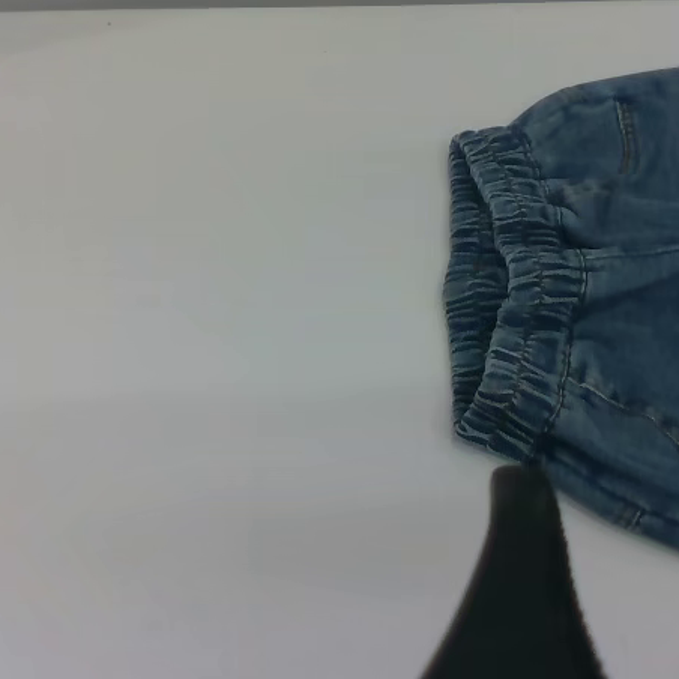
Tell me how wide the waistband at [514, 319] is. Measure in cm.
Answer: around 7.8 centimetres
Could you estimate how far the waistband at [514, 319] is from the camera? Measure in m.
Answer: around 0.502 metres
